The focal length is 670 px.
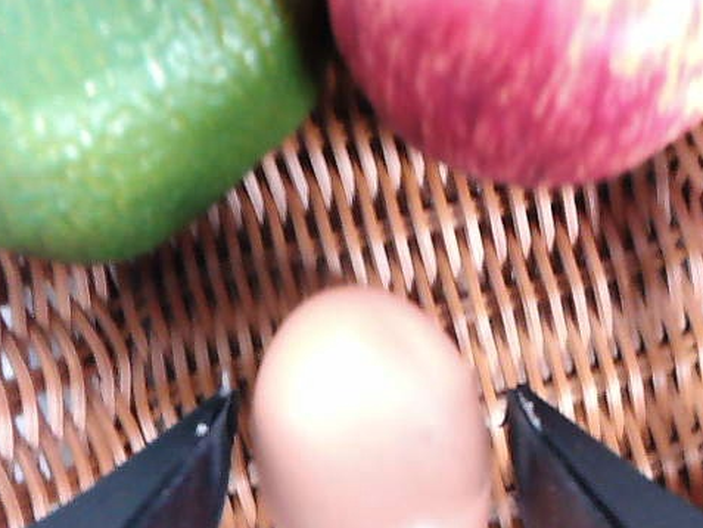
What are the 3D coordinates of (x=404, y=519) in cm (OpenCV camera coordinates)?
(0.9, 4.1, 10.9)

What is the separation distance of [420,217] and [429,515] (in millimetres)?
63

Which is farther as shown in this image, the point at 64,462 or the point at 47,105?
the point at 64,462

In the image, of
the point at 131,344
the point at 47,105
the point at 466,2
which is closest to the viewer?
the point at 466,2

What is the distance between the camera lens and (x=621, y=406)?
5.70 inches

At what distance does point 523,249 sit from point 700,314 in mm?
40

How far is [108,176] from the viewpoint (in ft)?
0.35

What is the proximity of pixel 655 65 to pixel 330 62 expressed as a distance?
62mm

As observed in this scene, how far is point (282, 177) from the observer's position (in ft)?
0.50

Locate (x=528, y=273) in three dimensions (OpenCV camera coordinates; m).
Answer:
(0.039, 0.002, 0.146)

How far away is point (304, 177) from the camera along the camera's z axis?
150 millimetres

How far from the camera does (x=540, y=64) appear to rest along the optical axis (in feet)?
0.26

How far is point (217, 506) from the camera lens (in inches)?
4.57

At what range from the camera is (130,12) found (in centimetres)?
9.8

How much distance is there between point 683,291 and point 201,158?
0.10 m

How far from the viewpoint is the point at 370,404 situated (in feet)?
0.36

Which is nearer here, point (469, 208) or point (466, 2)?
point (466, 2)

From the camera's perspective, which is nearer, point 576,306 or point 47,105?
point 47,105

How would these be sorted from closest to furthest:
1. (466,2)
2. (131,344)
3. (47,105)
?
(466,2)
(47,105)
(131,344)

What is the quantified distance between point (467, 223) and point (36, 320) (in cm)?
9.2

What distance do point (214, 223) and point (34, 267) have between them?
0.04 meters

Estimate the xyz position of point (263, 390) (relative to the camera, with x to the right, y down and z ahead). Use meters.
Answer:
(-0.016, 0.022, 0.120)

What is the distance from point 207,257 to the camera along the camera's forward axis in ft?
0.50
